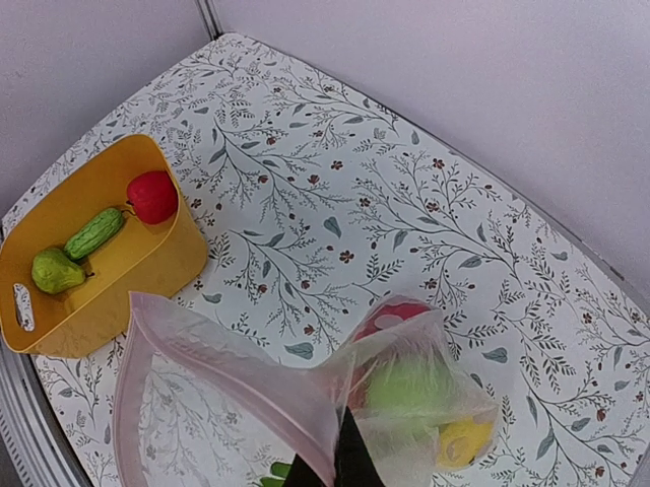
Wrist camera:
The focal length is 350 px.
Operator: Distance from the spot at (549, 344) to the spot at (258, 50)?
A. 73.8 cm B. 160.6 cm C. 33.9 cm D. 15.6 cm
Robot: A
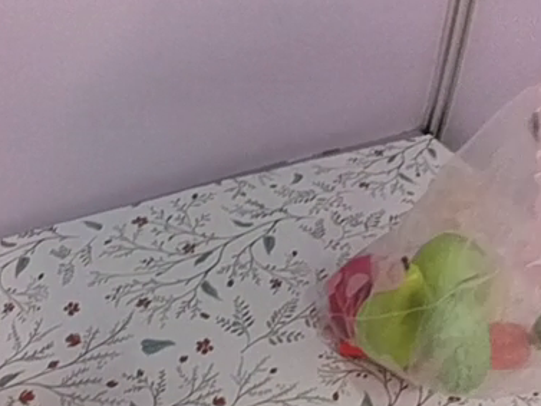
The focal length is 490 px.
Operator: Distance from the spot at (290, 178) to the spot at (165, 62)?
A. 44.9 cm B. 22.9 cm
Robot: B
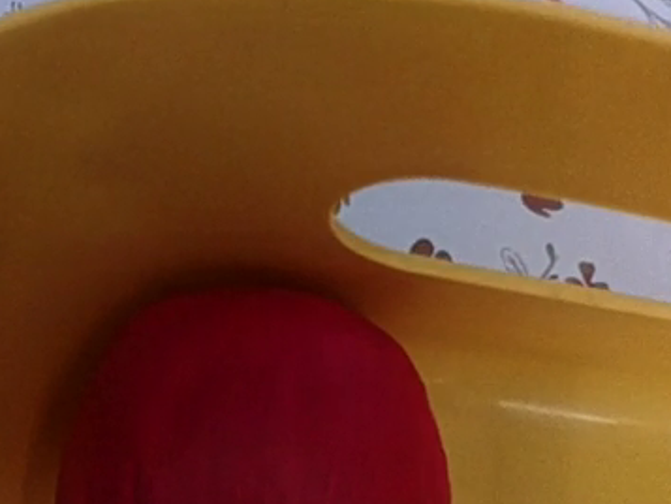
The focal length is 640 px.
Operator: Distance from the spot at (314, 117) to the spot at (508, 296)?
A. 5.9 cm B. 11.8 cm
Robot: A
